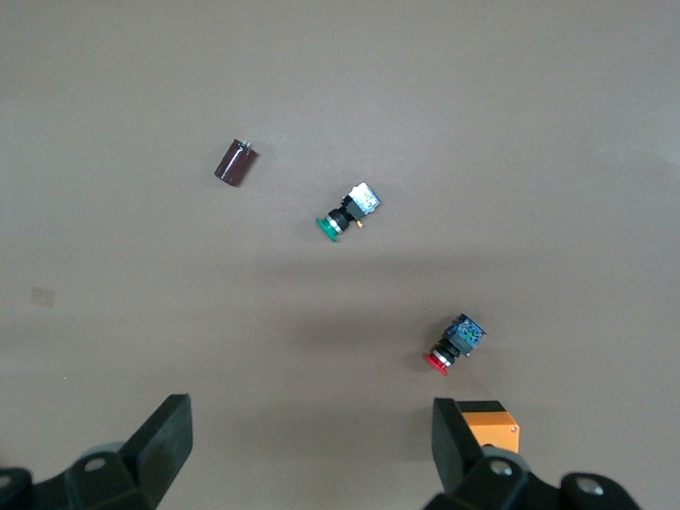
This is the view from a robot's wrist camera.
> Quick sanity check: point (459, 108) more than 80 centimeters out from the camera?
No
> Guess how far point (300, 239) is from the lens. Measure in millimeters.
Roughly 536 millimeters.
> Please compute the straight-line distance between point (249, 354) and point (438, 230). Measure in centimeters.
About 30.3 centimeters, straight-line.
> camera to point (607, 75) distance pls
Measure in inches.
The depth is 20.0 inches.
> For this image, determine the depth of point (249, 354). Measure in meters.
Around 0.558 meters.
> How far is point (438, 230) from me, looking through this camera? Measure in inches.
The camera is 21.0 inches from point (438, 230).
